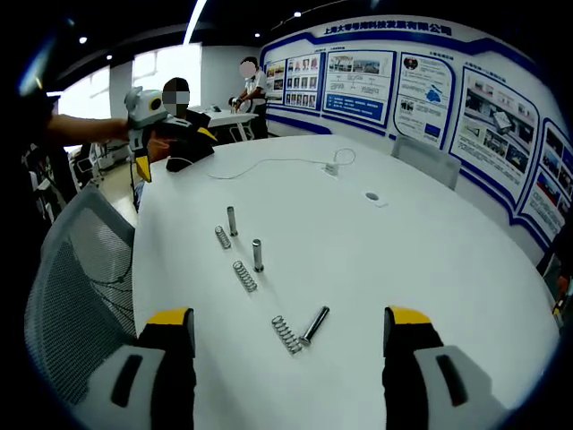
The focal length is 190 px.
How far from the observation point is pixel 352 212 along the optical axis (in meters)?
0.428

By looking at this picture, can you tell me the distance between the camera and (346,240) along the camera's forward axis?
0.350 metres

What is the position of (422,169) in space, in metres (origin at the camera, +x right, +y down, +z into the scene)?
(0.731, -0.287, 0.828)

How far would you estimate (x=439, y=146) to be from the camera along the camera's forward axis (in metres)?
1.424

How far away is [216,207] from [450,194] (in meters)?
0.939

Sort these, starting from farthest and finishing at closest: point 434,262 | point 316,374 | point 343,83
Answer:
point 343,83 > point 434,262 > point 316,374

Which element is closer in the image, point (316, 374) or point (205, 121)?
point (316, 374)

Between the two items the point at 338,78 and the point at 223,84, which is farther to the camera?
the point at 223,84

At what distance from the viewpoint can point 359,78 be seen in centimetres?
187.0

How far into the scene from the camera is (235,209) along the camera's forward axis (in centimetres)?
41.2

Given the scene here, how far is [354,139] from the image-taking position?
241.0 centimetres

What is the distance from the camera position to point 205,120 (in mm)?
1003

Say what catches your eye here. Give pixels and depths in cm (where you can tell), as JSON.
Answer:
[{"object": "mesh chair", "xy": [81, 296]}, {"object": "fallen pin", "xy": [315, 325], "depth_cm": 21.0}]

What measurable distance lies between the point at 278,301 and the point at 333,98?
3.024 m

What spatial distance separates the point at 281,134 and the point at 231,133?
1.961 metres

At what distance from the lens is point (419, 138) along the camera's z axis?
159.7cm

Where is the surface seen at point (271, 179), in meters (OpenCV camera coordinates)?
(-0.052, -0.123, 0.540)

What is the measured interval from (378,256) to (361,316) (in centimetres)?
13.2
